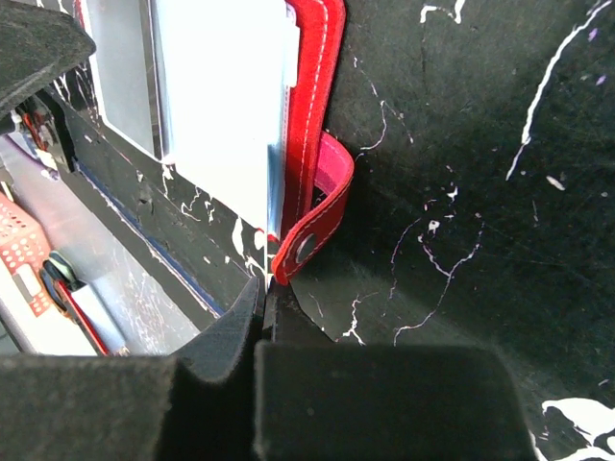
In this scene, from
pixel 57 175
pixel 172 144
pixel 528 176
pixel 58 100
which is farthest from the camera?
pixel 57 175

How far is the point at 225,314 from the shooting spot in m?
0.10

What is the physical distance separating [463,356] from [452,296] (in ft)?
0.35

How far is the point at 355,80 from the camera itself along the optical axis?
122 millimetres

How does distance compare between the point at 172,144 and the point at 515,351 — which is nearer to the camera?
the point at 515,351

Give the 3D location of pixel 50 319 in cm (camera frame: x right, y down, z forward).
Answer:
(-49.6, 17.1, 77.5)

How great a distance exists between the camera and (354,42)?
0.12 meters

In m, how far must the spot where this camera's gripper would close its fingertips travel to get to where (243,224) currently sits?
0.06

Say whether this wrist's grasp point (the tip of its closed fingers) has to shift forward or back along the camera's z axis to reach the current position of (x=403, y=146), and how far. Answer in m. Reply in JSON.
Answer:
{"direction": "back", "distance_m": 0.027}

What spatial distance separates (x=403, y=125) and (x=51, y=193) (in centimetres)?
51.8

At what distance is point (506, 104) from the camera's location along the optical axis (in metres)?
0.10

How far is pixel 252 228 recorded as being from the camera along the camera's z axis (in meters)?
0.20

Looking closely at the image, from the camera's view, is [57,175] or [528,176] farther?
[57,175]

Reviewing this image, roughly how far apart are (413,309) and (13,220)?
76.3cm

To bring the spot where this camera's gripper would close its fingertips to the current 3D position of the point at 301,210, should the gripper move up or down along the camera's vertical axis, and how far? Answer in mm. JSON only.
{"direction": "up", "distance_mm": 27}

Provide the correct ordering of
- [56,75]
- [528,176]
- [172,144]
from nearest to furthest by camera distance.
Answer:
[528,176], [56,75], [172,144]

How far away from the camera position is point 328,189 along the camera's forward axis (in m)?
0.15

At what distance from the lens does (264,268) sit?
0.21 m

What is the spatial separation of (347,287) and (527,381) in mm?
70

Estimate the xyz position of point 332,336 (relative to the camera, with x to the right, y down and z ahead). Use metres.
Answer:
(0.012, 0.050, 0.197)

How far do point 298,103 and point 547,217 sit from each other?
78mm

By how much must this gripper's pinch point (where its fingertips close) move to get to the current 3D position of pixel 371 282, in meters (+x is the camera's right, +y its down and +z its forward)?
(0.038, 0.001, 0.011)

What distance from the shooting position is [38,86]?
0.12 m

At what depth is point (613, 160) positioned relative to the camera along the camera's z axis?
3.47 inches

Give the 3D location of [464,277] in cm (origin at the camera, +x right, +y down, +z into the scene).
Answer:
(4.7, 1.4, 12.8)

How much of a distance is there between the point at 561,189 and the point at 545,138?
0.01 m

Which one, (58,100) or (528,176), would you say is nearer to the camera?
(528,176)
